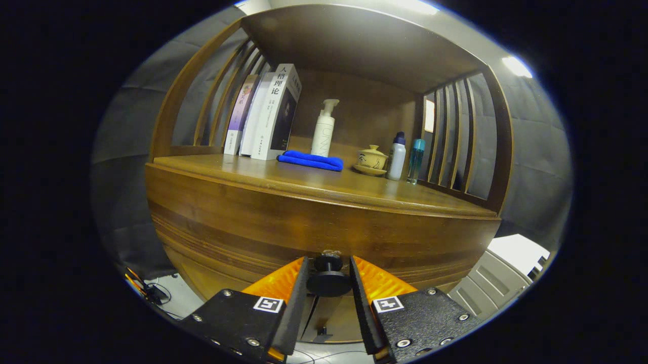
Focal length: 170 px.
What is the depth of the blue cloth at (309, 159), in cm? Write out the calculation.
Physical size ≈ 13.2 cm
Edges: (281, 155), (343, 165)
Apparent size = √((343 - 281)² + (165 - 155)²) = 63 px
Depth = focal length · physical size / apparent size = 170 · 13.2 / 63 = 35.6 cm
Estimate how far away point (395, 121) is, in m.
0.454
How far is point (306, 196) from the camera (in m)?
0.144
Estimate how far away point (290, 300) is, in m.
0.072
